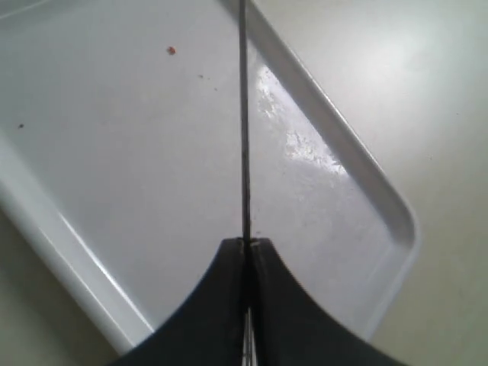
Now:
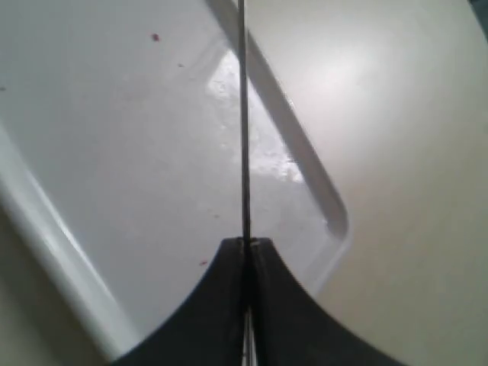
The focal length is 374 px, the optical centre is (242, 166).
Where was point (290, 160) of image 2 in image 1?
[336, 162]
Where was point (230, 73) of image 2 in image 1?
[257, 77]
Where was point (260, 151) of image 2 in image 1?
[299, 156]
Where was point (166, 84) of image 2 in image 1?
[188, 97]
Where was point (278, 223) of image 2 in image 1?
[329, 234]
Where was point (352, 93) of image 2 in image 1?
[403, 79]
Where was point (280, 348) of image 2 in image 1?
on the gripper
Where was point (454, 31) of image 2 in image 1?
out of view
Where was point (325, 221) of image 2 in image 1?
[386, 227]
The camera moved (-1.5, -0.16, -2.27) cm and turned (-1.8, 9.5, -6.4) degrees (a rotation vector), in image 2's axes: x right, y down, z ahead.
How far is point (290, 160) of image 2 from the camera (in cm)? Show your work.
Same point in image 1: (336, 162)
Lens distortion: small
With the camera's turn undone = (336, 162) rotated by (1.8, -9.5, 6.4) degrees = (273, 157)
Disparity in x = 273 − 290 = -17 px
Pixels from centre = 273 − 242 = 31 px
Depth = (focal length × move right − pixels from centre × move ahead) ÷ disparity = (374 × (-1.5) − 31 × (-2.27)) ÷ (-17) = (-561 − (-70.37)) ÷ (-17) = -490.63 ÷ (-17) = 28.9 cm
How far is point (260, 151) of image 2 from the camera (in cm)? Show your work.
Same point in image 1: (299, 156)
Lens distortion: small
With the camera's turn undone = (299, 156) rotated by (1.8, -9.5, 6.4) degrees = (238, 147)
Disparity in x = 238 − 260 = -22 px
Pixels from centre = 238 − 242 = -4 px
Depth = (focal length × move right − pixels from centre × move ahead) ÷ disparity = (374 × (-1.5) − (-4) × (-2.27)) ÷ (-22) = (-561 − 9.08) ÷ (-22) = -570.08 ÷ (-22) = 25.9 cm
